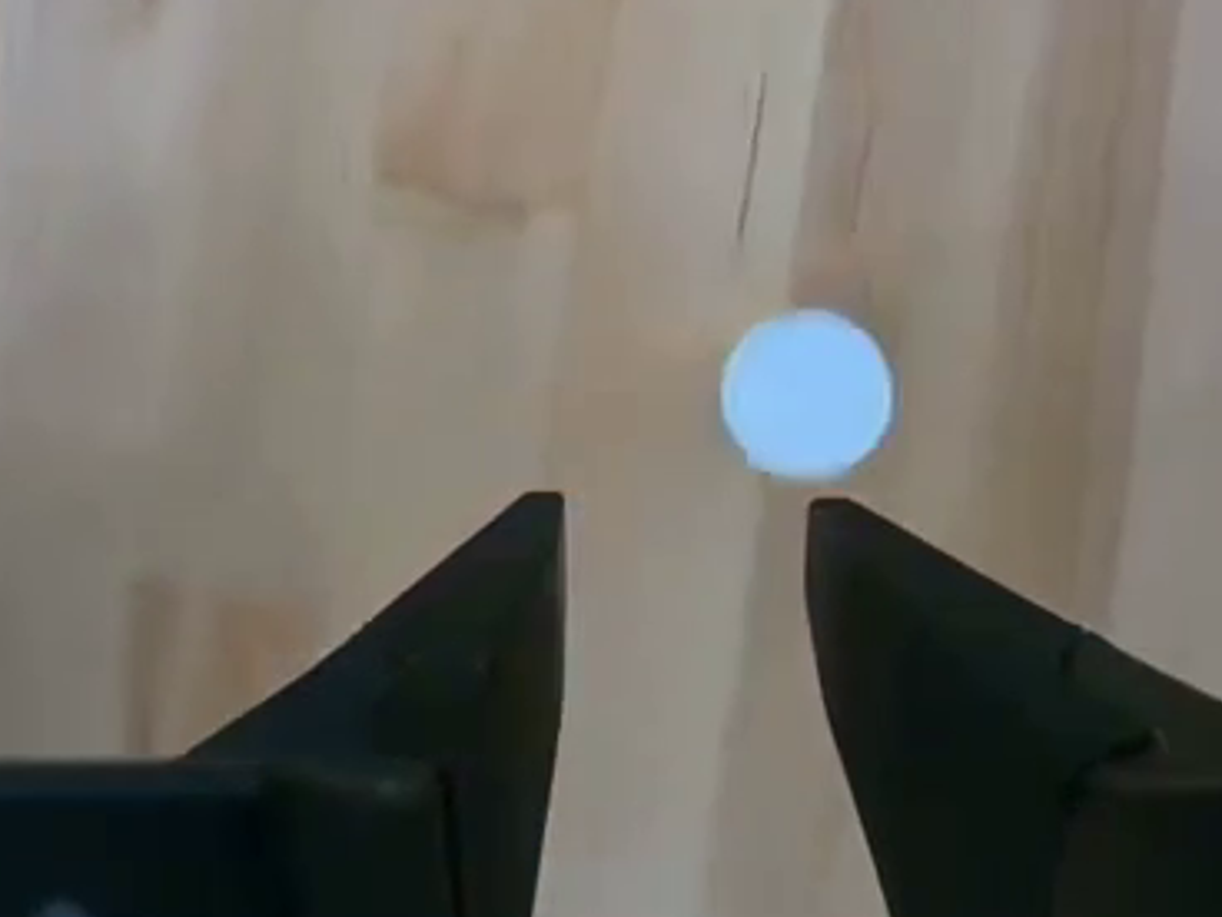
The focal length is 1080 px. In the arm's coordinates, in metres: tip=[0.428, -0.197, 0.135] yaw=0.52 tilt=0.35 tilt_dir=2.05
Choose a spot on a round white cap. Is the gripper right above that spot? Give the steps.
Round white cap: pixel (808, 393)
Going straight down, the gripper lands at: (637, 440)
Offset right in the image ≈ 0.024 m
Offset up in the image ≈ 0.013 m
Image right, in the arm's axes = (cos(yaw), sin(yaw)) = (cos(0.52), sin(0.52)) = (0.868, 0.497)
Image up, in the arm's axes = (-sin(yaw), cos(yaw)) = (-0.497, 0.868)
Move = offset right · image right + offset up · image up = 0.024 · (0.868, 0.497) + 0.013 · (-0.497, 0.868) = (0.014, 0.023) m
Goal = tip + move = (0.428, -0.197) + (0.014, 0.023) = (0.442, -0.174) m
Length of the move = √(0.014² + 0.023²) = 0.027 m
Lined up (within 0.02 m)? 0.027 ≥ 0.02, so no
